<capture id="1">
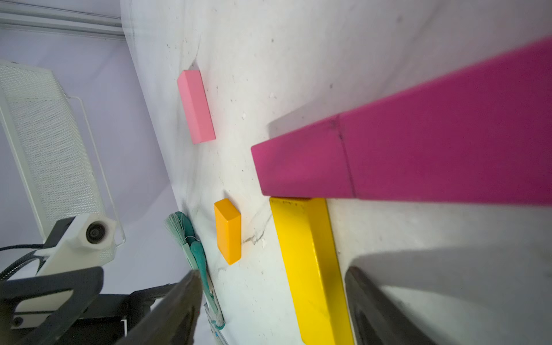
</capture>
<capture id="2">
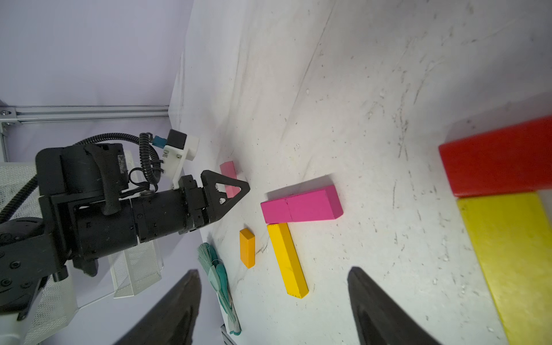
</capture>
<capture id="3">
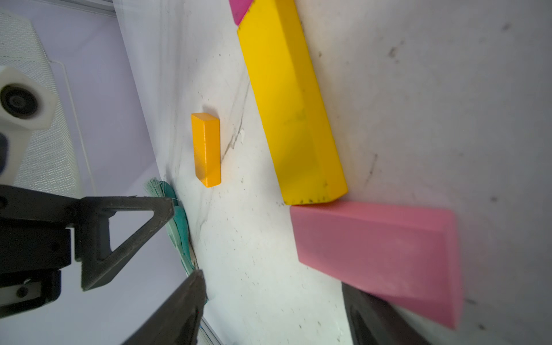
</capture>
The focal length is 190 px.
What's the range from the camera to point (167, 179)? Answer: 0.411 m
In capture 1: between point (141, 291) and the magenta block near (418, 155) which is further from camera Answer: point (141, 291)
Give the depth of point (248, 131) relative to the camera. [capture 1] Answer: 0.140 m
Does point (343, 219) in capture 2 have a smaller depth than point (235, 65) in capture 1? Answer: no
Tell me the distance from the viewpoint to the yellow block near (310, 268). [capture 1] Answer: 0.102 m
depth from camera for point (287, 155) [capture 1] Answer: 0.093 m
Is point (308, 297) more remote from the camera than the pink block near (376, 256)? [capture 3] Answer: yes
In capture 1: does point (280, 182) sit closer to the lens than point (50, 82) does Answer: yes
